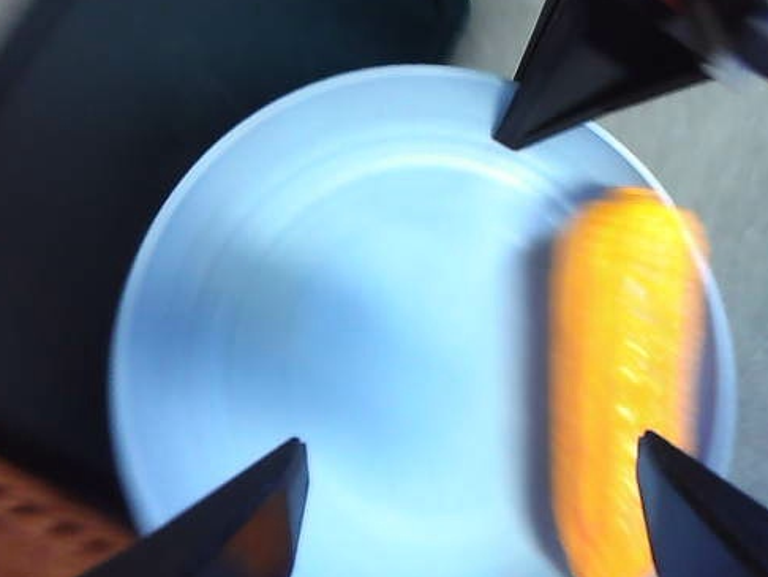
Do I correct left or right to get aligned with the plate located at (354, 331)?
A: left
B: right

A

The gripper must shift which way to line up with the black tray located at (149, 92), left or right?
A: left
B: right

A

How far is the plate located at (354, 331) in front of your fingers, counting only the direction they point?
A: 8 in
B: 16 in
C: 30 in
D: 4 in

D

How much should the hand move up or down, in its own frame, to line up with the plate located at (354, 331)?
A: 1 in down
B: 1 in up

A

